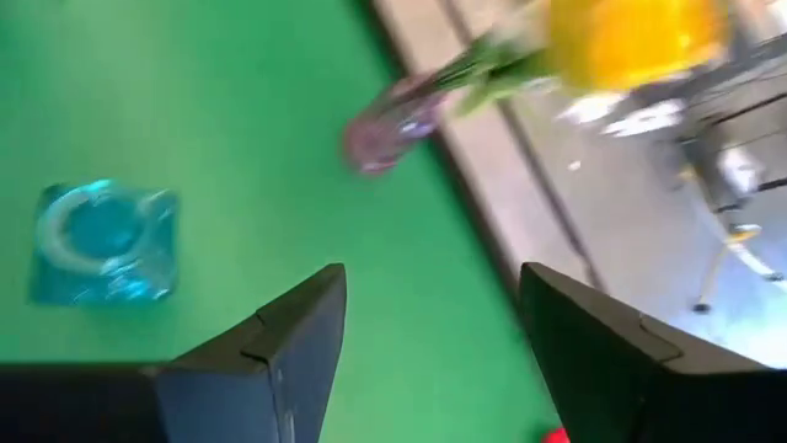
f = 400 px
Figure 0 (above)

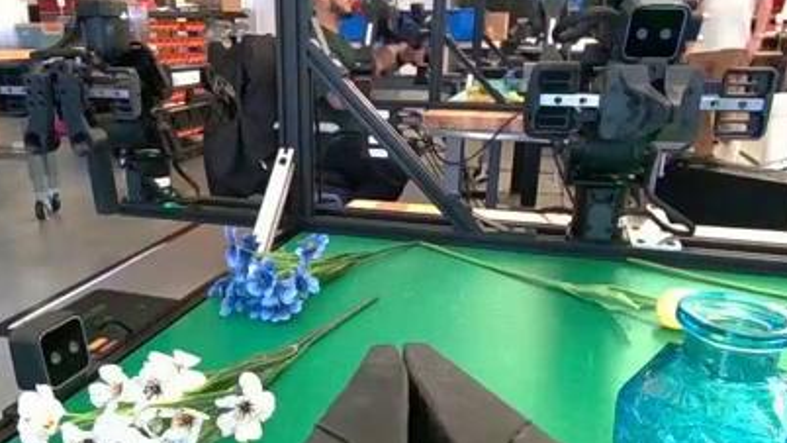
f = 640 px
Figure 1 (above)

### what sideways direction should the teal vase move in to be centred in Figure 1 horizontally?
left

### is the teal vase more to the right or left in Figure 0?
left

